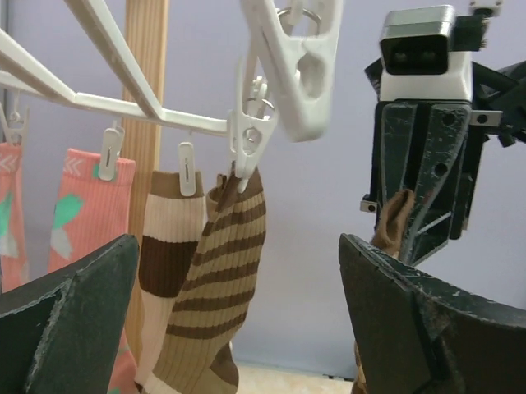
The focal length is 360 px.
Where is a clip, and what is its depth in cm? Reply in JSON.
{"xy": [113, 135], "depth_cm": 33.5}
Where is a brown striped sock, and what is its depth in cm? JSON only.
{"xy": [386, 240], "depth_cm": 19.3}
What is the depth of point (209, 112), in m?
0.598
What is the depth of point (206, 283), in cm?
23.7
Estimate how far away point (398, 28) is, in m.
0.230
